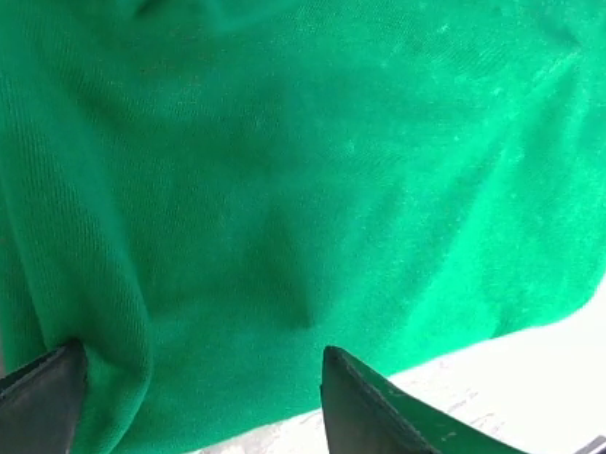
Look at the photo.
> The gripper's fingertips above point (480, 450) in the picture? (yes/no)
Yes.
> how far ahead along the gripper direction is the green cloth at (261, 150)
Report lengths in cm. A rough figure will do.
~4 centimetres.
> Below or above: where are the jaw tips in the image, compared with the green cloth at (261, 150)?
Below.
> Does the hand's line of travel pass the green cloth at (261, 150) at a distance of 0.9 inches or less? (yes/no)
No.
